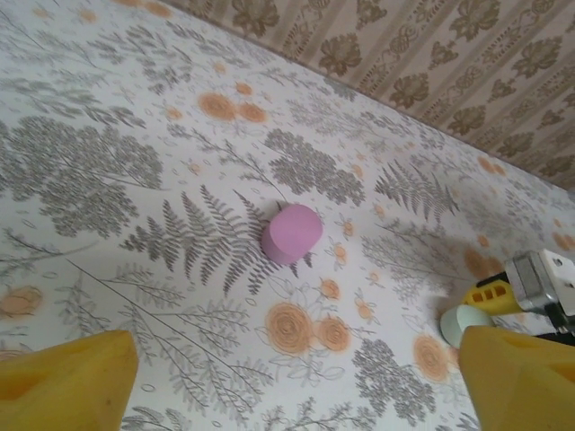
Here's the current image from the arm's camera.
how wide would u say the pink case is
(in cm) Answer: Roughly 4.0 cm
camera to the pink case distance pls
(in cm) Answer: Roughly 29.5 cm
